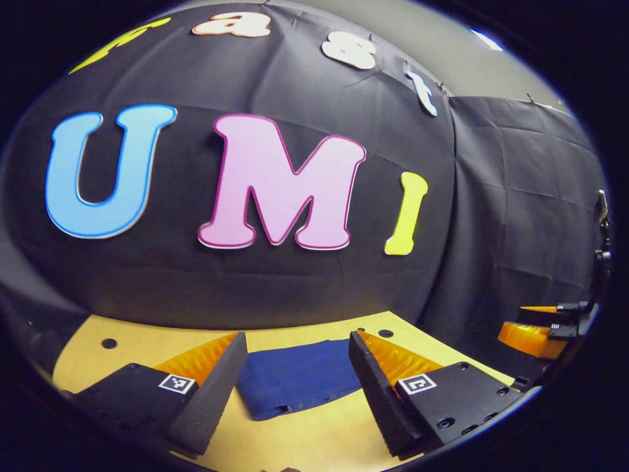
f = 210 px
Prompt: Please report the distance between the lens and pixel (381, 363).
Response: 0.088 m

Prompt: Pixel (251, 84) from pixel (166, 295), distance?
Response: 0.622 m

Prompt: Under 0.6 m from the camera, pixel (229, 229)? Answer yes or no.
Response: yes

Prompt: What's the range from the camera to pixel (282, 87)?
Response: 0.388 m

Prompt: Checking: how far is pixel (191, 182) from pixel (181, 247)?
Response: 0.157 m

